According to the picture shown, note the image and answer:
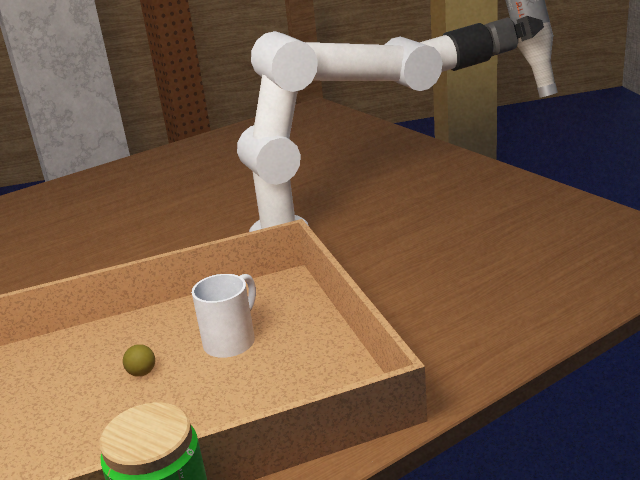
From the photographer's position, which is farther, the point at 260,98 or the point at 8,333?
the point at 260,98

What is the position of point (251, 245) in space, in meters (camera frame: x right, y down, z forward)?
(-0.100, 0.008, 1.139)

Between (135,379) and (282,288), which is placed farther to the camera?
(282,288)

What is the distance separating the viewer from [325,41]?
3.697 m

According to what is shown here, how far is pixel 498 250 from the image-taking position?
3.836 ft

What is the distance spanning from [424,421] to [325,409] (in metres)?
0.125

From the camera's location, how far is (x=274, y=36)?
1.122m

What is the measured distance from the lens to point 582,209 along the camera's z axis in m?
1.258

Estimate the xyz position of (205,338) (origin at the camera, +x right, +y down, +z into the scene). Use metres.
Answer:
(-0.145, 0.125, 0.992)

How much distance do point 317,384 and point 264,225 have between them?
356mm

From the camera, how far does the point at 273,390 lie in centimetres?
92.6

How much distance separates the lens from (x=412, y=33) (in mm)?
3760

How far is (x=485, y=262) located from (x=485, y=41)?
1.210 feet

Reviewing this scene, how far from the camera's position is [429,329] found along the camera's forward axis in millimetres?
1008

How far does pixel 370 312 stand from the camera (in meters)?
0.926

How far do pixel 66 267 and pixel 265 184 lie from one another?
36.1 cm
